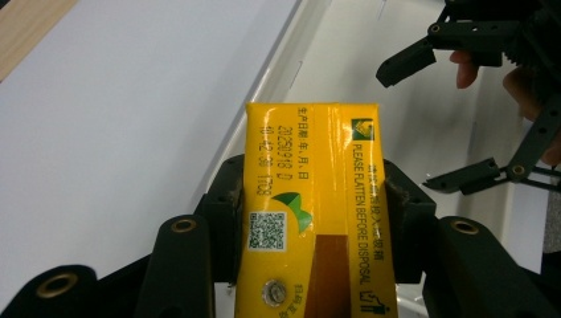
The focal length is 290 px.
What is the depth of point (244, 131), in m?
0.23
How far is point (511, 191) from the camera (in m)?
0.21
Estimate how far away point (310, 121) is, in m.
0.09
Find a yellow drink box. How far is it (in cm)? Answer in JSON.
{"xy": [316, 268], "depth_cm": 7.3}
